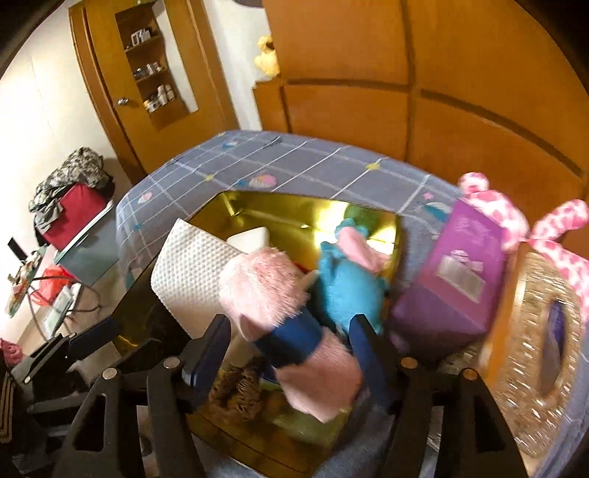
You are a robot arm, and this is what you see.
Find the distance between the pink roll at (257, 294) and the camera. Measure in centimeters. Around 13 cm.
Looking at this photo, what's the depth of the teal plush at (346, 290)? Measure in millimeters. Maybe 166 mm.
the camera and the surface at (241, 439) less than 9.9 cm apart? No.
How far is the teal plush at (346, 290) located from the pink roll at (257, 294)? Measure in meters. Straight line: 0.07 m.
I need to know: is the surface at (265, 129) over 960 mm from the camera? No.
